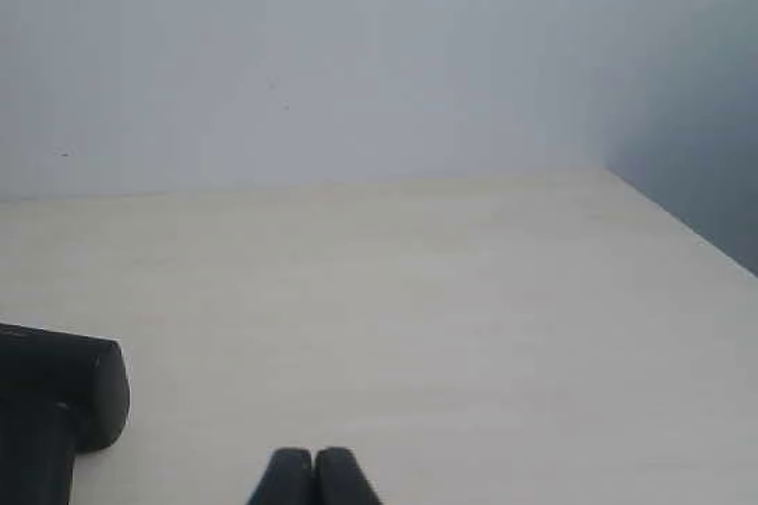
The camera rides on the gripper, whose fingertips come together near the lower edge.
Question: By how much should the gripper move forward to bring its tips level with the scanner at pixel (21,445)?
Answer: 18.4 cm

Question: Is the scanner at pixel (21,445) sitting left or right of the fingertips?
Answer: Left

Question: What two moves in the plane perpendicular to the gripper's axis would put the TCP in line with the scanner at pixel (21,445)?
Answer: Left: 13.5 cm / down: 10.1 cm

